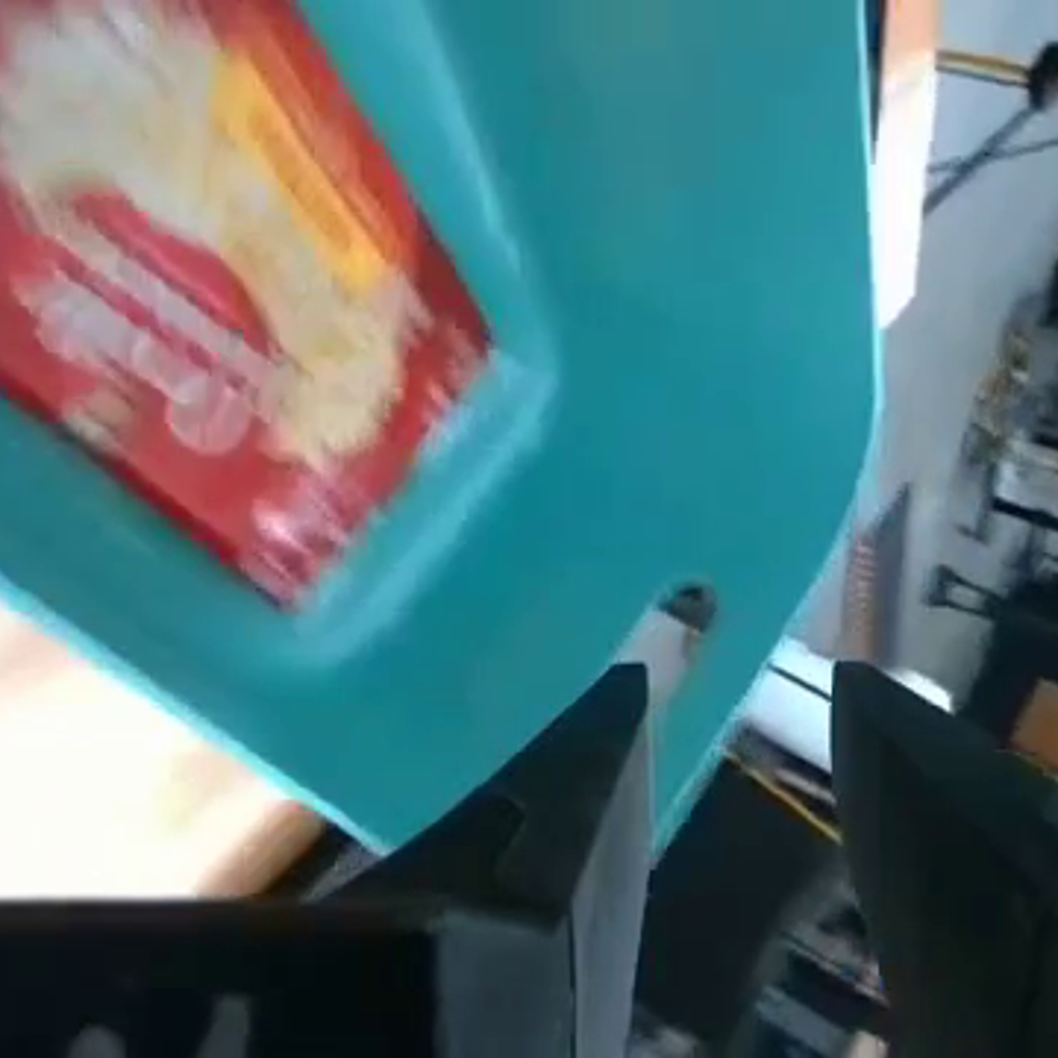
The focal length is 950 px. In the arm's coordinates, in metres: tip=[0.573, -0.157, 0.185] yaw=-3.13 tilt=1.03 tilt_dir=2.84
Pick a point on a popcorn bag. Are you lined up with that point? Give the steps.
Popcorn bag: pixel (89, 174)
Spot straight below the gripper: (4, 363)
Gap right in the image ≈ 0.027 m
Gap up in the image ≈ 0.029 m
Image right, in the arm's axes = (cos(yaw), sin(yaw)) = (cos(-3.13), sin(-3.13)) = (-1.000, -0.012)
Image up, in the arm's axes = (-sin(yaw), cos(yaw)) = (0.012, -1.000)
Move = gap right * image right + gap up * image up = 0.027 * (-1.000, -0.012) + 0.029 * (0.012, -1.000) = (-0.027, -0.029) m
Target = tip + move = (0.573, -0.157) + (-0.027, -0.029) = (0.546, -0.186) m
Distance to move = sqrt((-0.027)^2 + (-0.029)^2) = 0.040 m
Lined up (within 0.02 m)? 0.040 >= 0.02, so no
